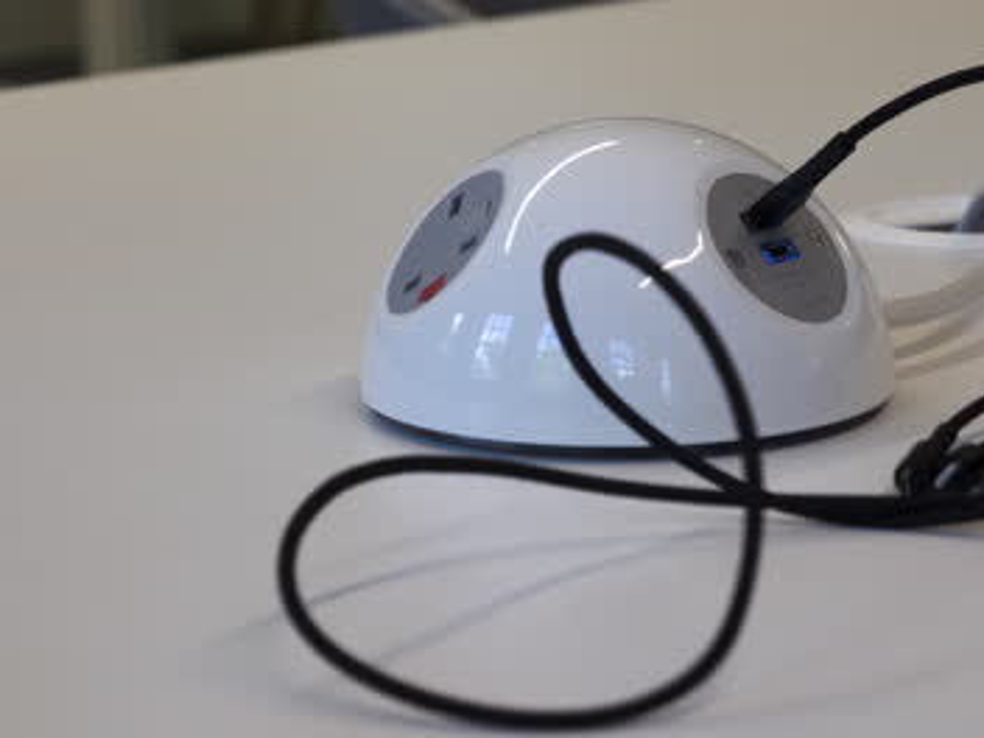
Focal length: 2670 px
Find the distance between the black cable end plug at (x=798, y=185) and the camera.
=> About 0.846 m.
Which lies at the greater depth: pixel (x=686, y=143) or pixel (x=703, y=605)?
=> Pixel (x=686, y=143).
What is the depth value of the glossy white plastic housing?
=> About 0.819 m.
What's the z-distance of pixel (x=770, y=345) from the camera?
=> About 0.831 m.
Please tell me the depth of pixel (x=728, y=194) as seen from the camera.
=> About 0.859 m.
